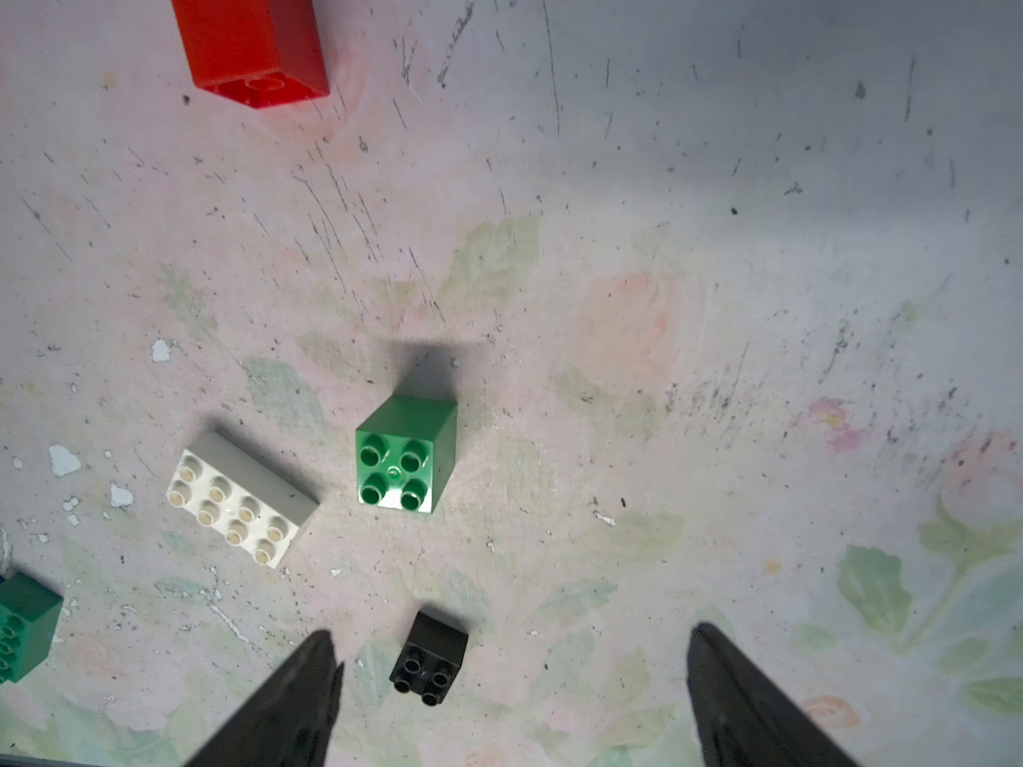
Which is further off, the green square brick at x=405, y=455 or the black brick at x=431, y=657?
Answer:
The black brick
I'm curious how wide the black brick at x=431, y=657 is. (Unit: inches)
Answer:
1.2 in
